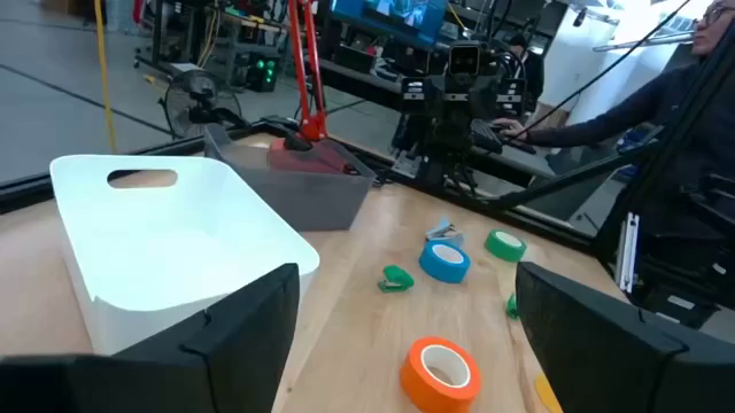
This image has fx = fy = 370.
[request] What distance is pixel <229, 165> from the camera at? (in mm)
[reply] 386
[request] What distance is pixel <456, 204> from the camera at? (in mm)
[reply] 751
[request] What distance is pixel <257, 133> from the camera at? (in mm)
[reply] 754
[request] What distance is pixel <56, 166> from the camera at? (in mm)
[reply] 281
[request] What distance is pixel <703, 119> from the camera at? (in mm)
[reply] 633
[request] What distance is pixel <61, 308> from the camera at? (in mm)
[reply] 268
